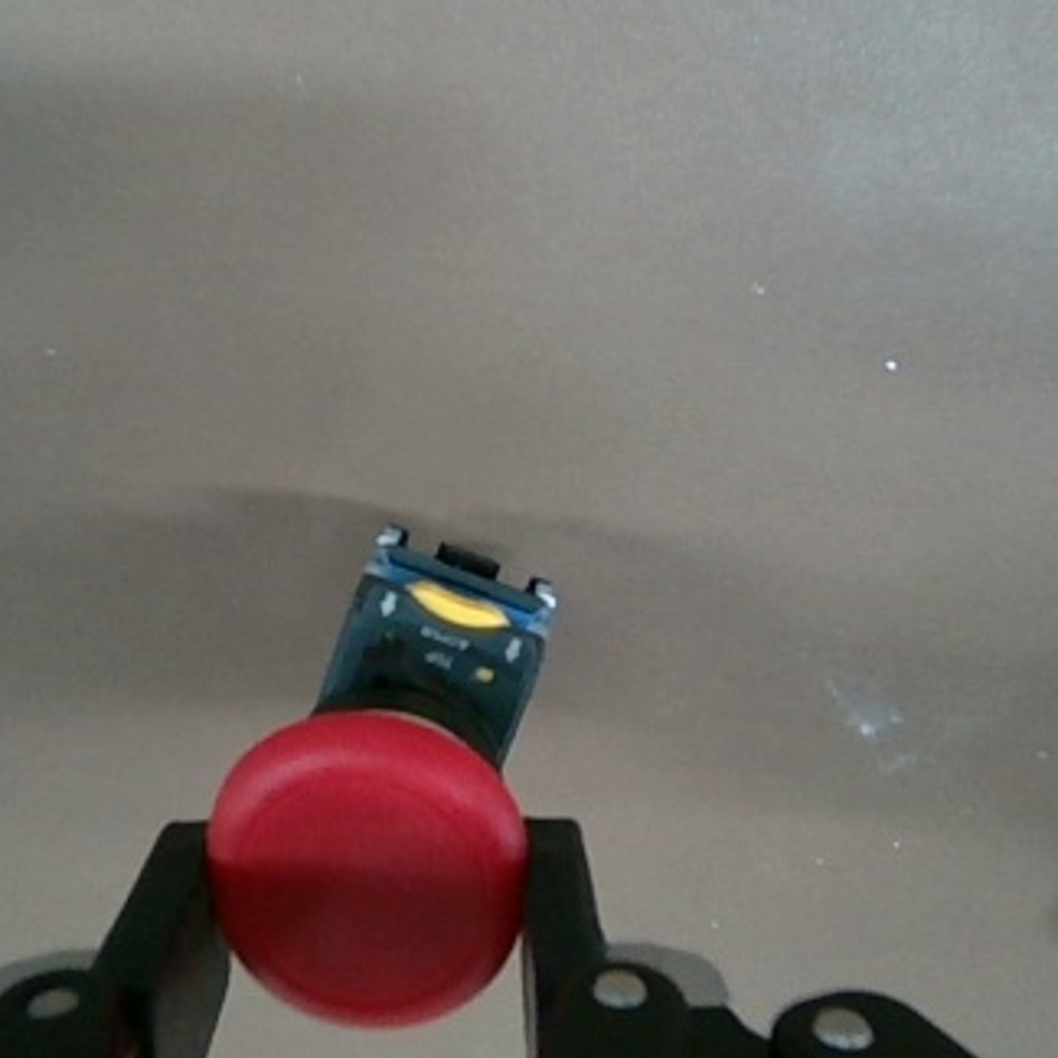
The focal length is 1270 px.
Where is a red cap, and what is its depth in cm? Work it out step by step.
Location: (364, 834)
Edges: (210, 868), (524, 868)
Span in the image = 524 − 210 = 314 px
Real span ≈ 3.7 cm
Depth = focal length × real span ÷ span in the image = 1270 × 3.7 ÷ 314 = 15.0 cm
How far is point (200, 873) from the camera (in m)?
0.148
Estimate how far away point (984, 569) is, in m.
0.239
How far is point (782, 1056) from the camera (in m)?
0.108
